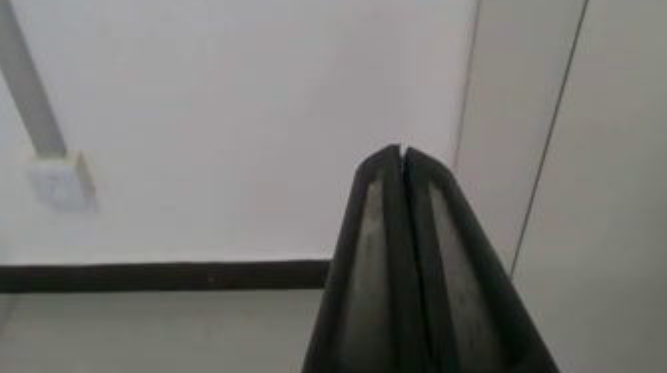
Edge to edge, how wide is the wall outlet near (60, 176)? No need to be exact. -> Something like 9 centimetres.
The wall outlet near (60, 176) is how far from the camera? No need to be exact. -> It's roughly 96 centimetres from the lens.
